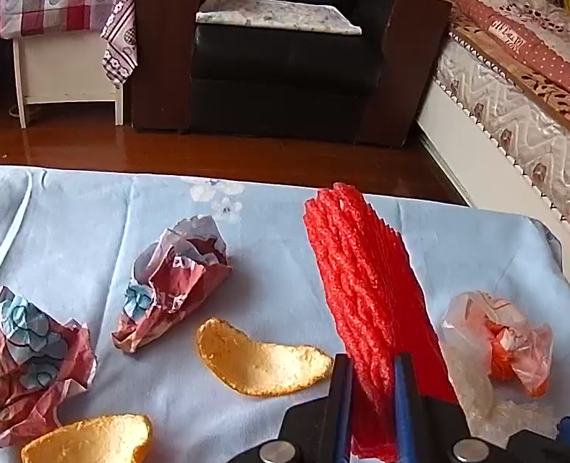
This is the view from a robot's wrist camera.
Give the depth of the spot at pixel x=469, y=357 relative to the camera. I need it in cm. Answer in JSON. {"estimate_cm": 23.1}
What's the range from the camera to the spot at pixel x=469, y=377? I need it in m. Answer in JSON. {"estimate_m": 0.219}
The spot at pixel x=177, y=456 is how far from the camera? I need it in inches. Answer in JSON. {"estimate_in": 7.7}
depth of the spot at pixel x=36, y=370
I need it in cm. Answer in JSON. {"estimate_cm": 19.7}
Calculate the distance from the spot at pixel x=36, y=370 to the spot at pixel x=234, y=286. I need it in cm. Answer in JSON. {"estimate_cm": 13.5}
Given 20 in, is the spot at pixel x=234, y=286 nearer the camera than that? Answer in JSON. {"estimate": true}
